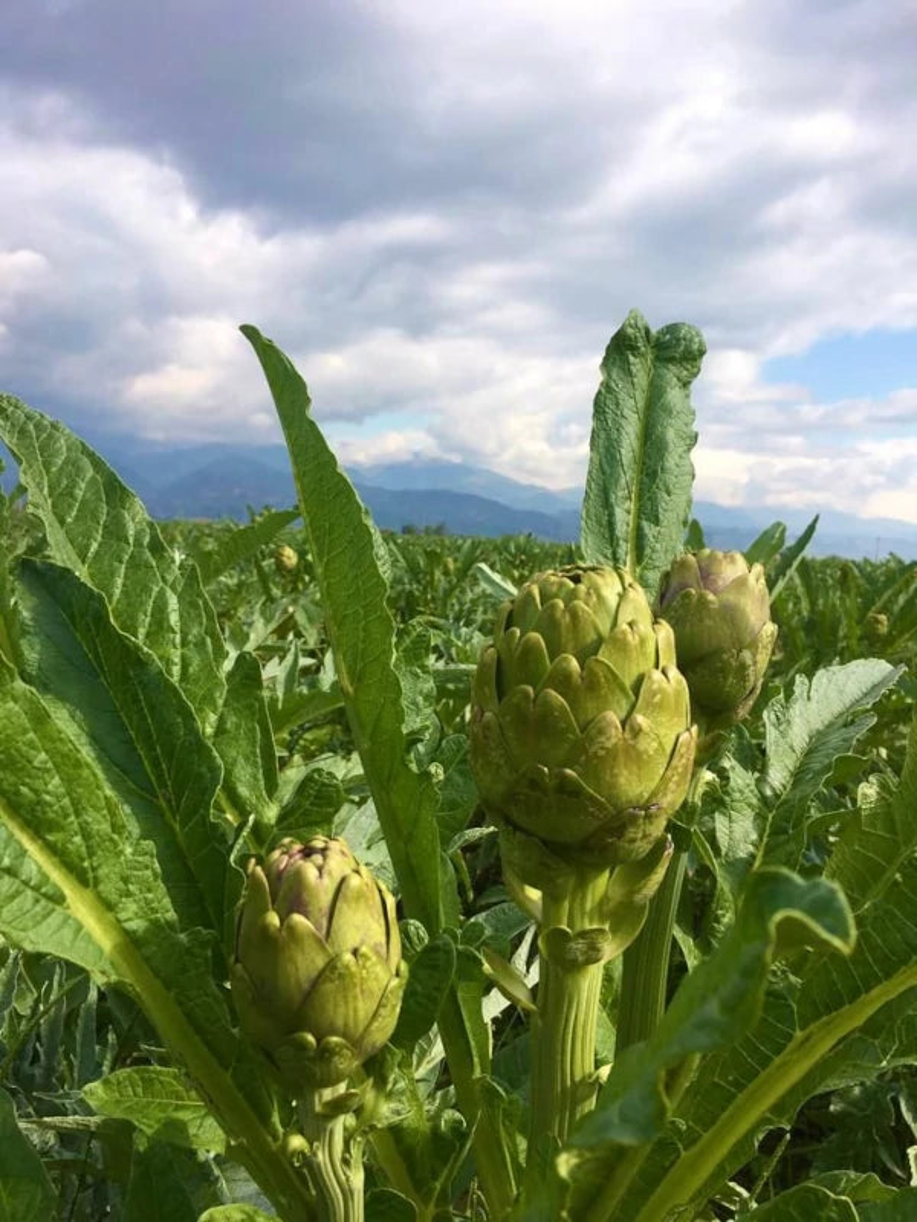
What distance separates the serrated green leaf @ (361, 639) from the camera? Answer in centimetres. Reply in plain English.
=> From the look of it, the serrated green leaf @ (361, 639) is 66.0 centimetres from the camera.
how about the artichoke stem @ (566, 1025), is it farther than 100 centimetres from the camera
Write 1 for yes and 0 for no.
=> 0
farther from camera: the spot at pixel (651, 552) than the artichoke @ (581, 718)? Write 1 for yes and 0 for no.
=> 1
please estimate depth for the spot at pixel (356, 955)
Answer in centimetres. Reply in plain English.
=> The depth of the spot at pixel (356, 955) is 55.2 centimetres.
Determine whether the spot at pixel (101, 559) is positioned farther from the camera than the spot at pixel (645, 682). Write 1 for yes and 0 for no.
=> 1
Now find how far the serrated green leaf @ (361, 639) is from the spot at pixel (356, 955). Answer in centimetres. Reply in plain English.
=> Taking depth into account, the spot at pixel (356, 955) and the serrated green leaf @ (361, 639) are 15.1 centimetres apart.
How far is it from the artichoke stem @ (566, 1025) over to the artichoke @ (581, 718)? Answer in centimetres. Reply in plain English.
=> distance from the artichoke stem @ (566, 1025) to the artichoke @ (581, 718) is roughly 12.9 centimetres
